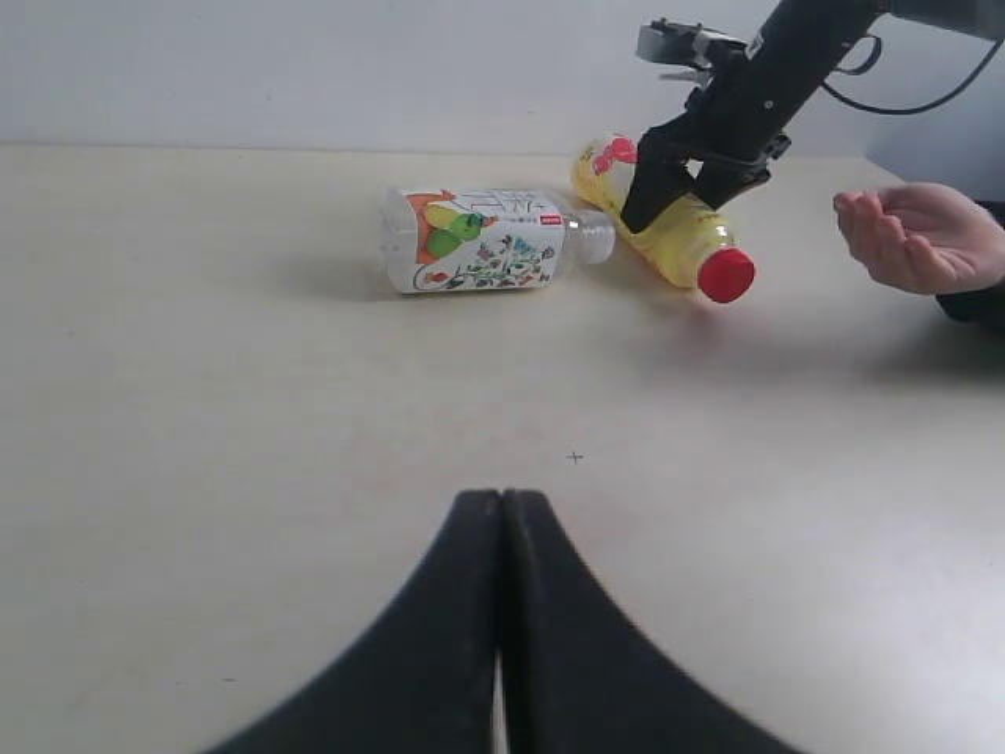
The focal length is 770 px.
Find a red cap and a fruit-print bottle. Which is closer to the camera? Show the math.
Red cap: at (727, 274), depth ~ 58.8 cm
Fruit-print bottle: at (482, 239), depth ~ 52.7 cm
Depths: 52.7 < 58.8
Closer to the camera: fruit-print bottle
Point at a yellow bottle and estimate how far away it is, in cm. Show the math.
Position in the image: (688, 244)
Edge pixels: (636, 250), (689, 195)
Size in pixels = sqrt((689 - 636)**2 + (250 - 195)**2) = 76 px
Physical size ~ 6.3 cm
Depth = focal length * physical size / size in pixels = 770 * 6.3 / 76 = 63.8 cm
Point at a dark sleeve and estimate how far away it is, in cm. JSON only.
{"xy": [982, 307], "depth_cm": 57.9}
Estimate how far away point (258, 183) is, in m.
0.62
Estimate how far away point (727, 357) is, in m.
0.56
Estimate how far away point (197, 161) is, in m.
0.62
